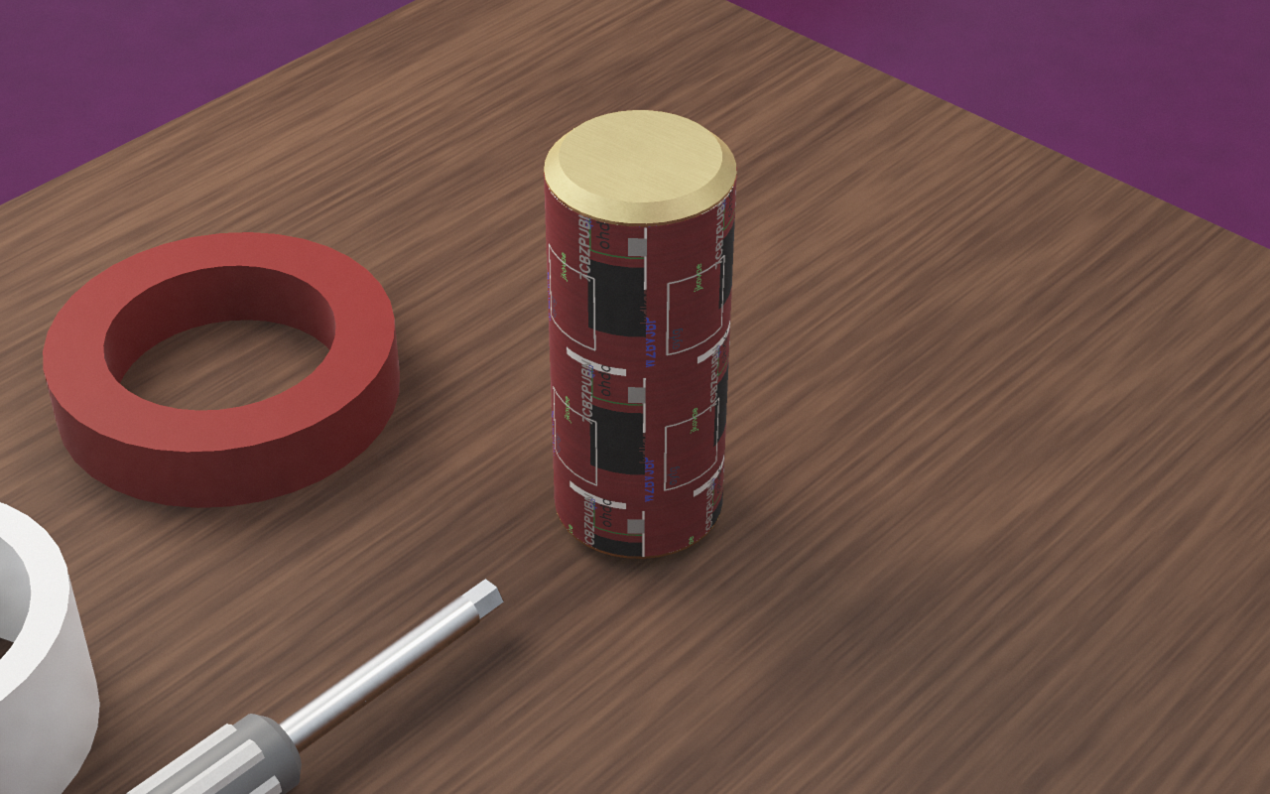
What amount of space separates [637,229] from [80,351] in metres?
0.222

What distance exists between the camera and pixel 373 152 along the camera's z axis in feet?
2.596

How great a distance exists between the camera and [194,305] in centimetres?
70.2

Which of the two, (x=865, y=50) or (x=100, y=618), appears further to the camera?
(x=865, y=50)

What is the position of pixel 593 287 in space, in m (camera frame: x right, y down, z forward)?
(-0.011, -0.030, 0.552)

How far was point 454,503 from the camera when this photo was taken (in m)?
0.641

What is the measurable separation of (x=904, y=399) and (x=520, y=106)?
0.227 m

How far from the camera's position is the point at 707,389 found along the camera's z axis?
584 mm

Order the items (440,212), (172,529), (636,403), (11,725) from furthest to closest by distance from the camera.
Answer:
1. (440,212)
2. (172,529)
3. (636,403)
4. (11,725)

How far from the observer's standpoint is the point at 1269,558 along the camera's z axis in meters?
0.623

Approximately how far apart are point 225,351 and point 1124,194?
34.3 cm

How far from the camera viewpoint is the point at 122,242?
0.746 m

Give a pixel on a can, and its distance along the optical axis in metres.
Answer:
(639, 329), 0.558 metres

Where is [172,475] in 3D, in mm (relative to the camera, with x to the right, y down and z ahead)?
(-145, 25, 631)

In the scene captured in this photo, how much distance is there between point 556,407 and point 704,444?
0.149ft

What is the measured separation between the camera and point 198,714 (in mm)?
575

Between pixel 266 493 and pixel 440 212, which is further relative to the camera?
pixel 440 212

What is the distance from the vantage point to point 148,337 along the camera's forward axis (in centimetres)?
69.6
